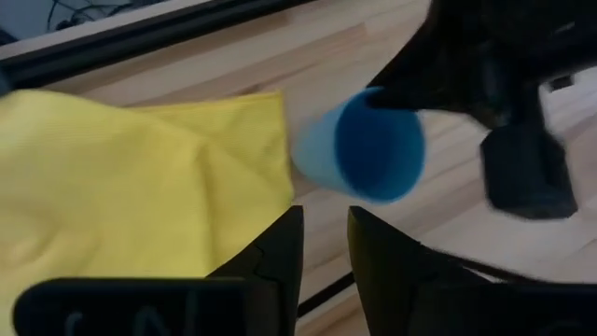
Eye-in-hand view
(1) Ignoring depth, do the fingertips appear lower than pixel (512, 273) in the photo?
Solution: No.
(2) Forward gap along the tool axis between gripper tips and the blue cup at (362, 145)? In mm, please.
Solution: About 138 mm.
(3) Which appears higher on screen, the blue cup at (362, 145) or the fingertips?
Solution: The blue cup at (362, 145).
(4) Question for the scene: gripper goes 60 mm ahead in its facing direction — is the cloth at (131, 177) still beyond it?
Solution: Yes.
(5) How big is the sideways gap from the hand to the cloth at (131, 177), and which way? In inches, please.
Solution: Left by 6.1 in.
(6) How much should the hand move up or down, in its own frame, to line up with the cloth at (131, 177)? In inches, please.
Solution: Down by 1.4 in.
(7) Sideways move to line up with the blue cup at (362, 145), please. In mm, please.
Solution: Right by 39 mm.
